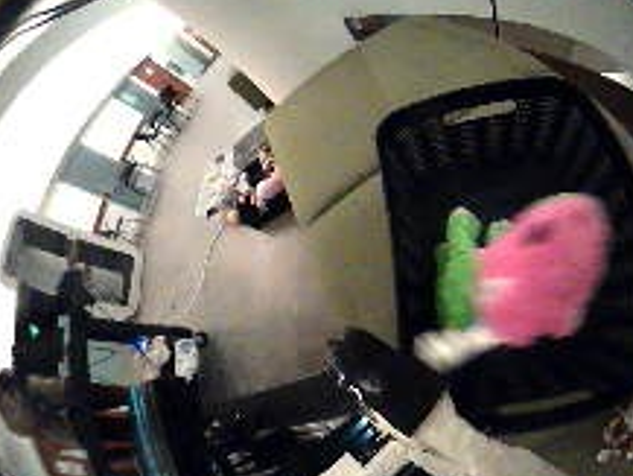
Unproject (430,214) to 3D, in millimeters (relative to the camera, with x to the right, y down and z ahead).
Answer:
(187, -41, 337)

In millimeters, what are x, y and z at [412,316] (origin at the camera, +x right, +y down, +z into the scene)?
(105, 86, 219)

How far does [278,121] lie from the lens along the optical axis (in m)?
0.74

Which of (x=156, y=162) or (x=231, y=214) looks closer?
(x=231, y=214)

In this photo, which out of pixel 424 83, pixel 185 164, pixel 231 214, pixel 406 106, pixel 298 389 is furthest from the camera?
pixel 185 164

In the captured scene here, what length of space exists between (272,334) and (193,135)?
3806 millimetres

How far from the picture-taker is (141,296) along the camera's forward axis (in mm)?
2593

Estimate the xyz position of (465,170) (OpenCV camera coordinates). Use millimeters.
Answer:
(249, -120, 320)

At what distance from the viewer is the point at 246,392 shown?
41.39 inches

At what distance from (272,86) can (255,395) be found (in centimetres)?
129.0

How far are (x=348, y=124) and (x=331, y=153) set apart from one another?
93 millimetres

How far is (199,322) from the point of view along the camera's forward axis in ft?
4.87

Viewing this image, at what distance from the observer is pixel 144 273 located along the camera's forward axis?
108.15 inches

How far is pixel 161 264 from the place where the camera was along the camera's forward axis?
2331mm

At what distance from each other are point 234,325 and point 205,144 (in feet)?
8.57

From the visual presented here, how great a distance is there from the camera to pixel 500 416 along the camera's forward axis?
12.3cm

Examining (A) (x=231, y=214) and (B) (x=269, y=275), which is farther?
(A) (x=231, y=214)

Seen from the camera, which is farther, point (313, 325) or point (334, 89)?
point (313, 325)

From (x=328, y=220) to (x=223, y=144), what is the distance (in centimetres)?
243.9

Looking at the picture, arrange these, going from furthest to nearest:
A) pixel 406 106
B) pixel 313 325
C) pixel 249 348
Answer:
pixel 249 348 → pixel 313 325 → pixel 406 106

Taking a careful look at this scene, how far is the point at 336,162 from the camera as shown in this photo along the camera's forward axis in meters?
0.51

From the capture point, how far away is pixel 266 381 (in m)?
1.01

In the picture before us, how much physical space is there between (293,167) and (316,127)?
138 millimetres
